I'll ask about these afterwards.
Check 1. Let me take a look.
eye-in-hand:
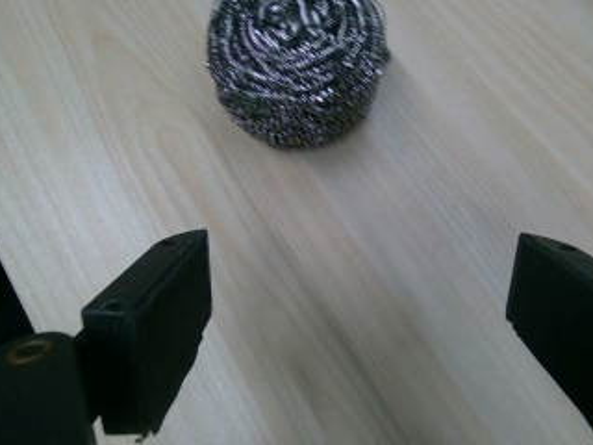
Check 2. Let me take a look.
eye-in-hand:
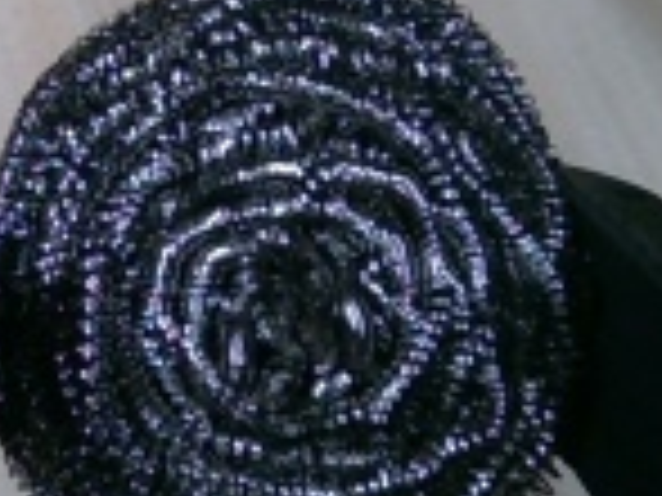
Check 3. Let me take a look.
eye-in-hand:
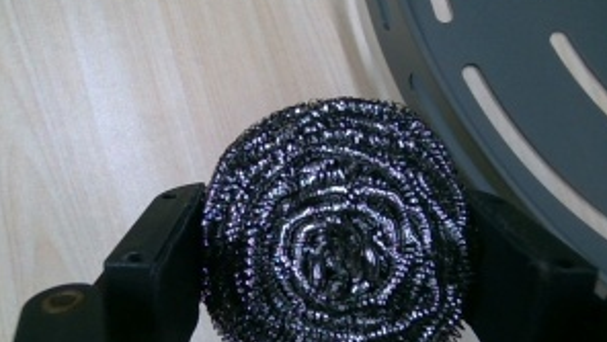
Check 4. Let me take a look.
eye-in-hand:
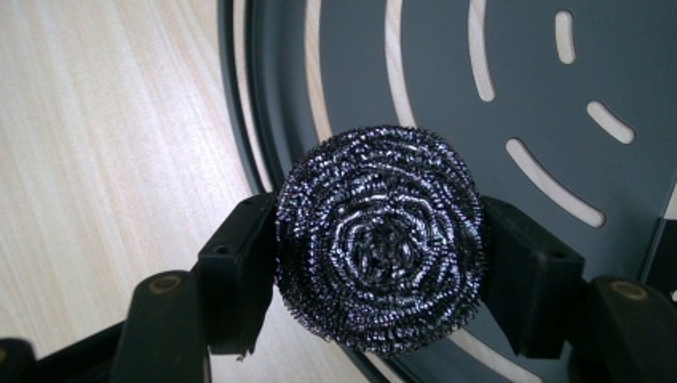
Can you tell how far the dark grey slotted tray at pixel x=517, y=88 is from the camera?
about 0.17m
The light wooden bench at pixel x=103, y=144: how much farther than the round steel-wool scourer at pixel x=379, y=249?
about 0.11m
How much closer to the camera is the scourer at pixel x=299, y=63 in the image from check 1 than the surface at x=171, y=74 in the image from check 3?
0.07m
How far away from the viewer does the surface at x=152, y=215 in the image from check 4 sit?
about 0.18m
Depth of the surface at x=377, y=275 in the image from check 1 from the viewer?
about 0.14m
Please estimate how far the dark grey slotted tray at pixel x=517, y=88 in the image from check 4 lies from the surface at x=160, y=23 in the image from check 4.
about 0.19m
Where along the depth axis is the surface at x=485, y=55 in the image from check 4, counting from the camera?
about 0.17m
